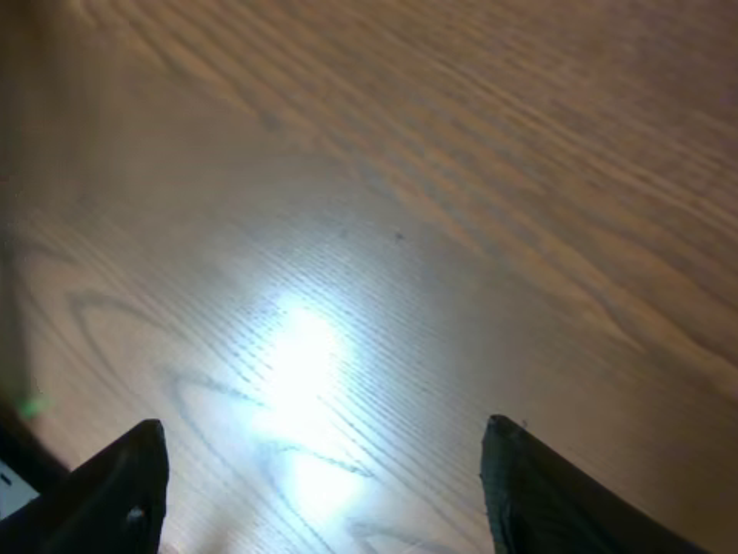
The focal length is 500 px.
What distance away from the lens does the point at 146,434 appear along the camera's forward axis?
0.267 ft

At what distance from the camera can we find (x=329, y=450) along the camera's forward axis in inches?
14.87

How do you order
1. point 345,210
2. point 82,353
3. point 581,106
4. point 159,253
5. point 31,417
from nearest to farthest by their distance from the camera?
point 581,106
point 345,210
point 159,253
point 82,353
point 31,417

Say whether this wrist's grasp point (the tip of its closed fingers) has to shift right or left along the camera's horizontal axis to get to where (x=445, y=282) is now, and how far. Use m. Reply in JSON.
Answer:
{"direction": "right", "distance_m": 0.059}

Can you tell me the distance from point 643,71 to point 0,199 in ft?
1.655

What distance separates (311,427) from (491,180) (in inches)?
8.64

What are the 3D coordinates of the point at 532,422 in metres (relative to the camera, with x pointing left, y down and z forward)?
(-0.106, 0.095, 0.337)

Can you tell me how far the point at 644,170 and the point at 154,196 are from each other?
33.6 cm

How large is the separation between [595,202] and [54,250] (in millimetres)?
424

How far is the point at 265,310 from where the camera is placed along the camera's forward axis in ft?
1.220

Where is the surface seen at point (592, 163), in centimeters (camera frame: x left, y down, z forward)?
(-13.0, -6.6, 30.4)

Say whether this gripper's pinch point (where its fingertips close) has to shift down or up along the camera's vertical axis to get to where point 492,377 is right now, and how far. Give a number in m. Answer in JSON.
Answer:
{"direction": "down", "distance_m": 0.032}

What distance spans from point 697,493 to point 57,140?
525 mm

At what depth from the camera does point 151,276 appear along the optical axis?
39.2cm

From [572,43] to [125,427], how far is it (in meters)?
0.447

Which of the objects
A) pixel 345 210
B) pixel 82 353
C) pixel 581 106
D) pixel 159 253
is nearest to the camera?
pixel 581 106

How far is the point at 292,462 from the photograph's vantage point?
0.387 metres

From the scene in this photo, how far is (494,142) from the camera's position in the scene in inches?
12.39

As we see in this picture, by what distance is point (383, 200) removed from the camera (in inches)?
13.27

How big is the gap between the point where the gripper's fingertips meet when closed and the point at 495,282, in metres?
0.252

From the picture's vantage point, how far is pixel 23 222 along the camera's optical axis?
417mm

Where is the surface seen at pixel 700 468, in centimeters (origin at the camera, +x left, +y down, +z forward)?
(-19.7, 11.5, 31.7)

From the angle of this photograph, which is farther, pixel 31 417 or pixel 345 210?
pixel 31 417

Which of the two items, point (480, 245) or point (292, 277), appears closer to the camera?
point (480, 245)

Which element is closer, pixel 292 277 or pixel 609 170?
pixel 609 170

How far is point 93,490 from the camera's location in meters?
0.063

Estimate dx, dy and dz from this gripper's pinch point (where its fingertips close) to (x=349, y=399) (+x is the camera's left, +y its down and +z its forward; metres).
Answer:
(0.005, 0.055, 0.272)
